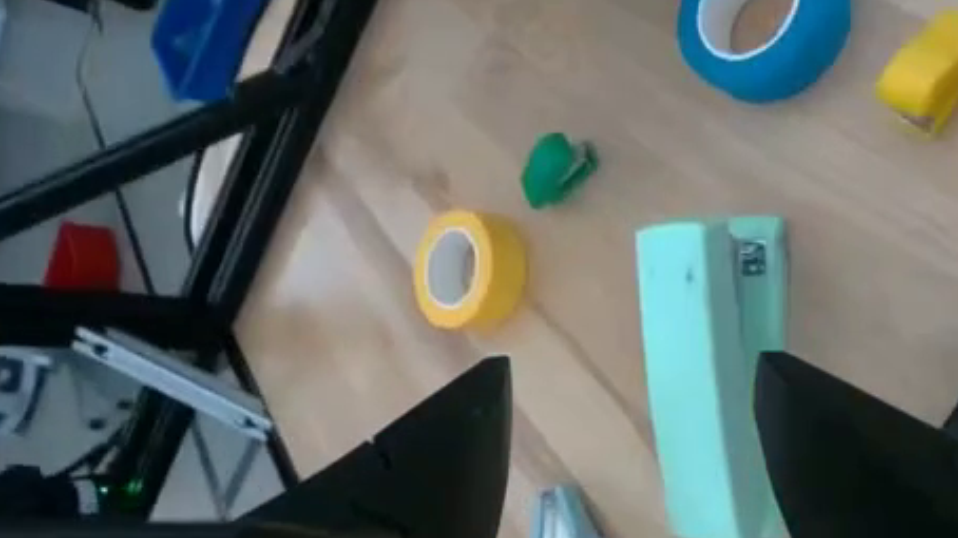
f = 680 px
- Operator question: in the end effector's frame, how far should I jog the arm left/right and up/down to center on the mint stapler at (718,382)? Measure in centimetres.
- 3.9cm to the right; 5.9cm down
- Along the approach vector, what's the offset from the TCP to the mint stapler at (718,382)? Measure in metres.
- 0.100m
